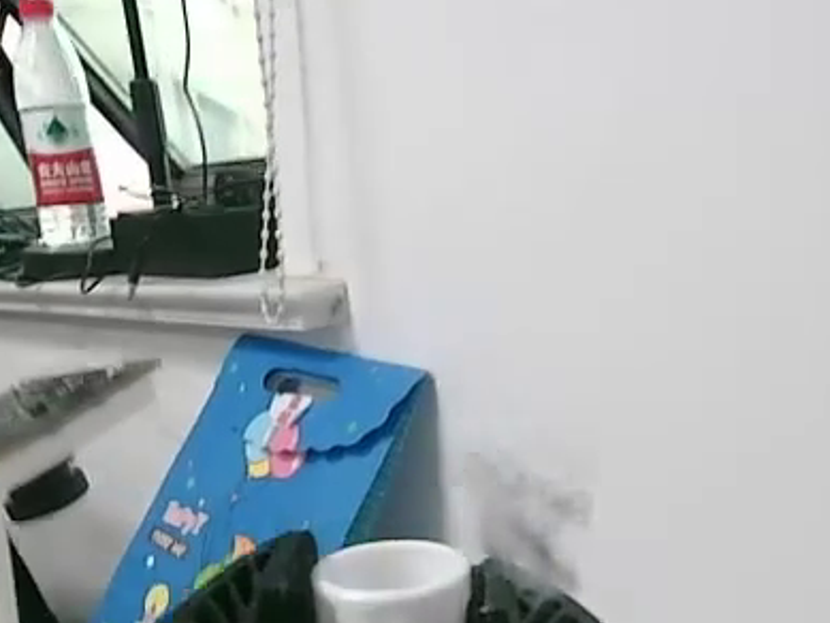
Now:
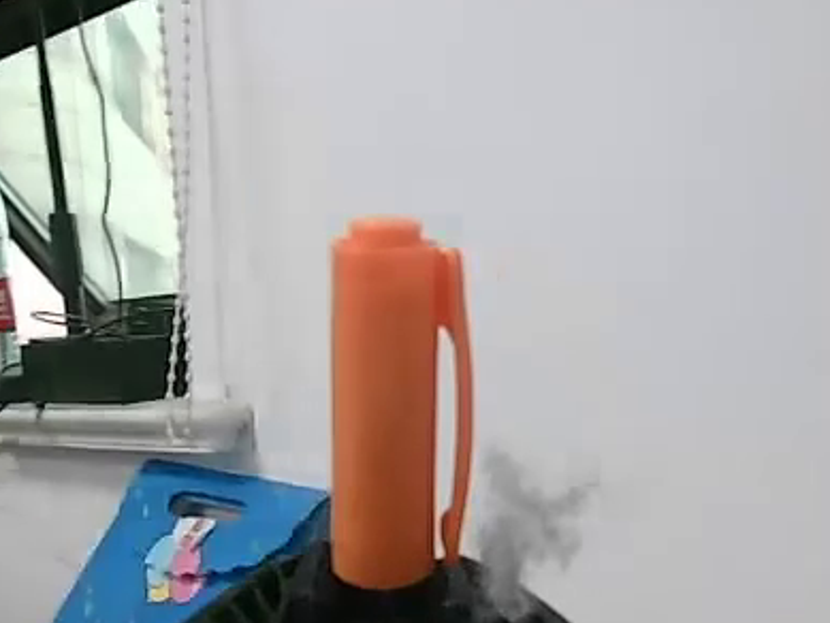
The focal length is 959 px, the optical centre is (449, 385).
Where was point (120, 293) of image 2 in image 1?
[203, 158]
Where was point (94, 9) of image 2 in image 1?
out of view
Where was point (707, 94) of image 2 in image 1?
out of view
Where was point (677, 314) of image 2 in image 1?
[811, 189]
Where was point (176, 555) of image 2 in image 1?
[273, 432]
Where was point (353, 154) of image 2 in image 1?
[449, 12]
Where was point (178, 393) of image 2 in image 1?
[270, 268]
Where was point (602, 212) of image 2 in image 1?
[730, 74]
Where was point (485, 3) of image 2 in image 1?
out of view
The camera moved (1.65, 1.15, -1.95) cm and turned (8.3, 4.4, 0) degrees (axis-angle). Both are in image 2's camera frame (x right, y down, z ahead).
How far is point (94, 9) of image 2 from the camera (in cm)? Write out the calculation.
In image 1: out of view, so can't triangulate
Depth by eye: about 108.9 cm
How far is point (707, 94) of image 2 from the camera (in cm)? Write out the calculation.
In image 1: out of view, so can't triangulate
Depth by eye: about 46.3 cm
